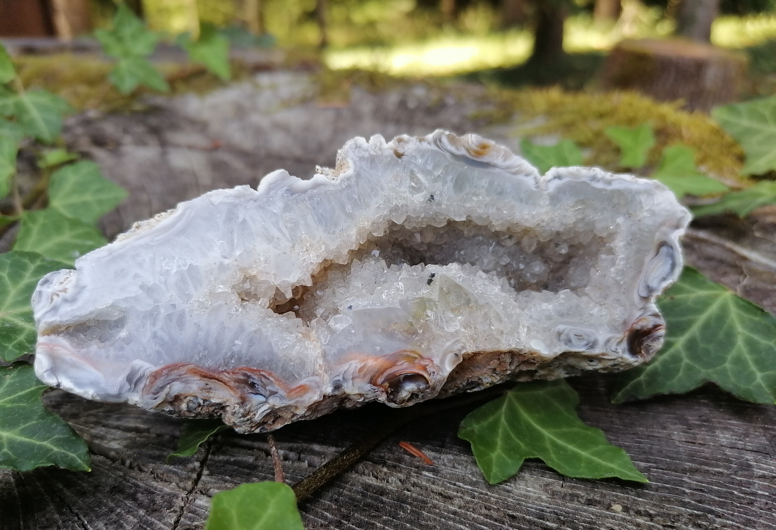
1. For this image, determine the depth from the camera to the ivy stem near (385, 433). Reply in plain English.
The camera depth at the ivy stem near (385, 433) is 125 millimeters.
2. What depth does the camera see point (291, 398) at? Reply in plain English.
The depth of point (291, 398) is 112 millimeters.
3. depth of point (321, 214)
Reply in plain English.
Point (321, 214) has a depth from the camera of 123 millimeters.
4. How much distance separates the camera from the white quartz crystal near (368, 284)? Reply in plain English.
Judging by eye, the white quartz crystal near (368, 284) is 125 millimeters from the camera.
